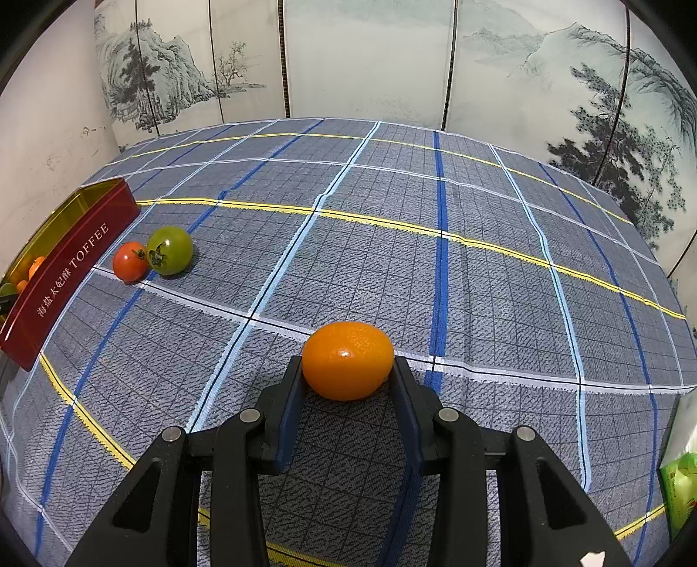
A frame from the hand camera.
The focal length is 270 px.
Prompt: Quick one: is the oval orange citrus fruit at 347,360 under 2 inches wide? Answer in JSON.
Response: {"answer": true}

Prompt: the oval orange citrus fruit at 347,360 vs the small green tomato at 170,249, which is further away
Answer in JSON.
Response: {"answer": "small green tomato"}

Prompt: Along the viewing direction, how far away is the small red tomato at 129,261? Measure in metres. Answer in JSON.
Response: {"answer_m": 0.151}

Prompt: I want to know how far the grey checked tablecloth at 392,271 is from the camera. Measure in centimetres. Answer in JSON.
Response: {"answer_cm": 17.0}

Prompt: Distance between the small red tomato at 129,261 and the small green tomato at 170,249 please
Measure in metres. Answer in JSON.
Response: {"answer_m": 0.045}

